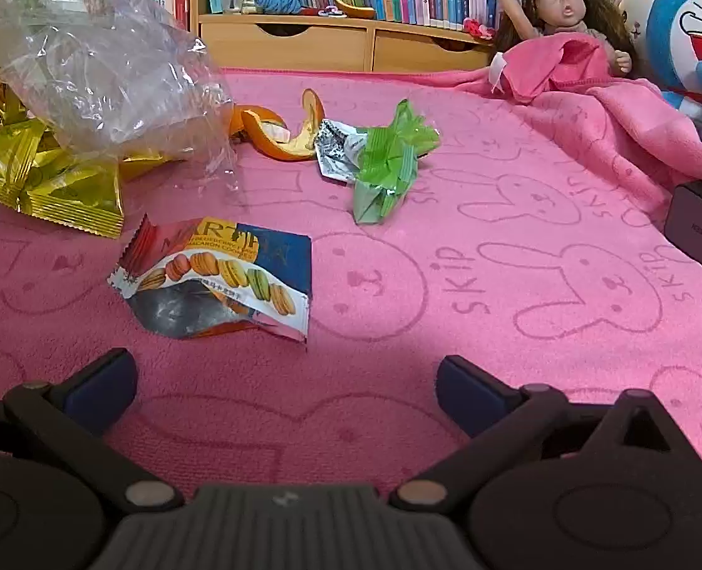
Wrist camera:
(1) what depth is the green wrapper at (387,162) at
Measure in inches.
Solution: Roughly 9.2 inches
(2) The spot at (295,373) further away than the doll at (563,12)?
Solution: No
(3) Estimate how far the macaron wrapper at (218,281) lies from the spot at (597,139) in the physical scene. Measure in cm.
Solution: Roughly 35.5 centimeters
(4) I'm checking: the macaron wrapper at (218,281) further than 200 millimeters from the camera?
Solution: No
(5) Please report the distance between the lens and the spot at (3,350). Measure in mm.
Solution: Roughly 139 millimeters
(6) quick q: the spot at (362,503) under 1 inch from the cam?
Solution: No
